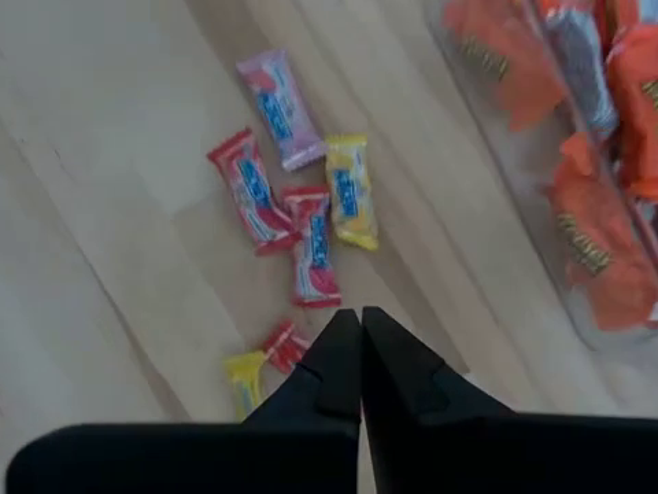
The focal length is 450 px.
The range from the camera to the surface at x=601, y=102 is 21.3 cm.
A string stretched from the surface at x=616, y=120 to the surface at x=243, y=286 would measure 19.7 cm.
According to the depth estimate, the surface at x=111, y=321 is 22.2 cm from the camera.
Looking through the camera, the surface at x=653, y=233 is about 20.7 cm away.
